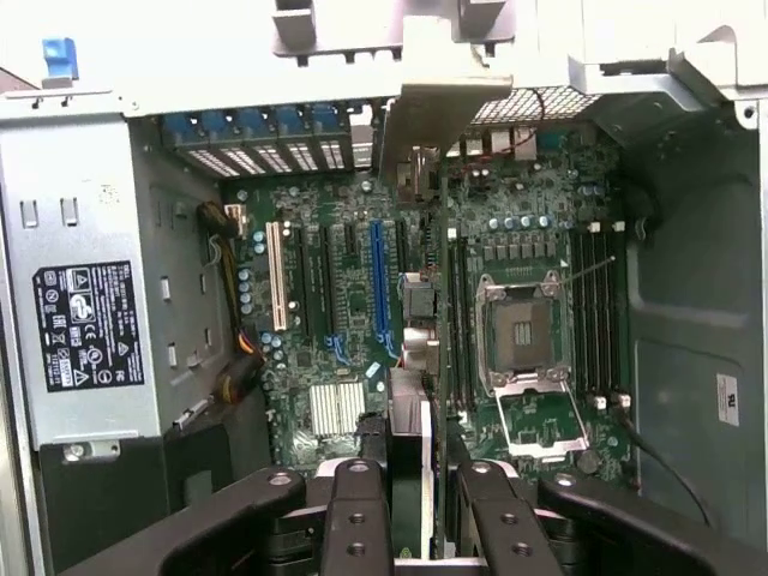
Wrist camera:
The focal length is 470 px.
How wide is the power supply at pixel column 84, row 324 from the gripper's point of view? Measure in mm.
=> Around 116 millimeters, I'd say.
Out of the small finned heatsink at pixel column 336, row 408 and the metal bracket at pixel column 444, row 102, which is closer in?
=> The metal bracket.
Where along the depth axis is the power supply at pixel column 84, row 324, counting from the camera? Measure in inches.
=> Looks like 9.4 inches.
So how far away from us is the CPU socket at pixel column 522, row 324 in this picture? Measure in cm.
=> 39.3 centimeters, roughly.
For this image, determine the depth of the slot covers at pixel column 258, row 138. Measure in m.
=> About 0.274 meters.
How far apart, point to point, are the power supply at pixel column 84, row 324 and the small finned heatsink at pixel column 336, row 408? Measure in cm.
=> Looks like 20.3 centimeters.
